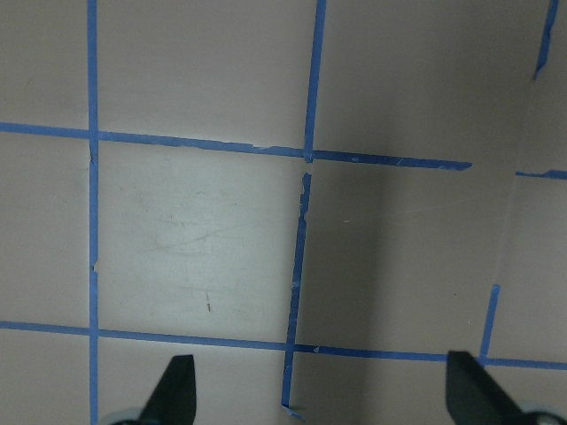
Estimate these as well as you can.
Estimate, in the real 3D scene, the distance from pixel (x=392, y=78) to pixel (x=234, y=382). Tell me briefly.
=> roughly 40.8 centimeters
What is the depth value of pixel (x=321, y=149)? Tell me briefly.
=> 45.9 centimeters or so.
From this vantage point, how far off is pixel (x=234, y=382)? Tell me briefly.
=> 51.5 centimeters from the camera.
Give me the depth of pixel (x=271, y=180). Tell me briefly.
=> Somewhere near 46.5 centimeters.
